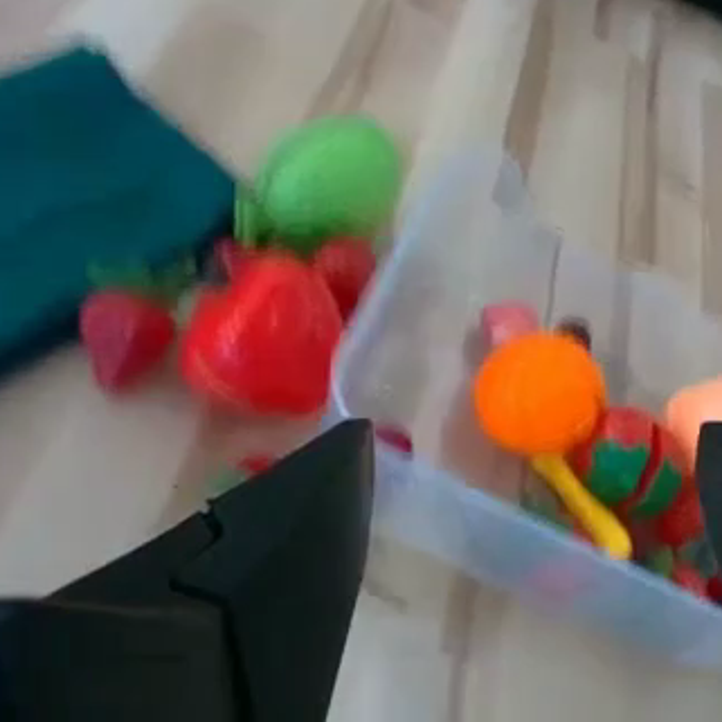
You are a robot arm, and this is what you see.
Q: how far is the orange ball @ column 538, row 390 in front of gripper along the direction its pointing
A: 158mm.
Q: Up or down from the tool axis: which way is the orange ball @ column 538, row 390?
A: Down.
